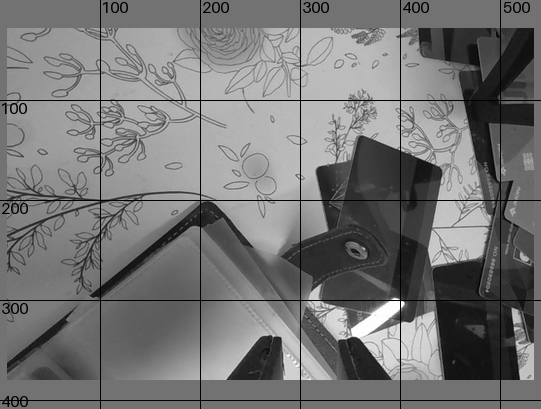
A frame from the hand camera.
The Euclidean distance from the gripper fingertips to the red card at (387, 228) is 103 millimeters.
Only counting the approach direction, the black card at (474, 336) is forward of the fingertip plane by 84 millimeters.
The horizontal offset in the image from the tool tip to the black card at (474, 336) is 92 millimeters right.
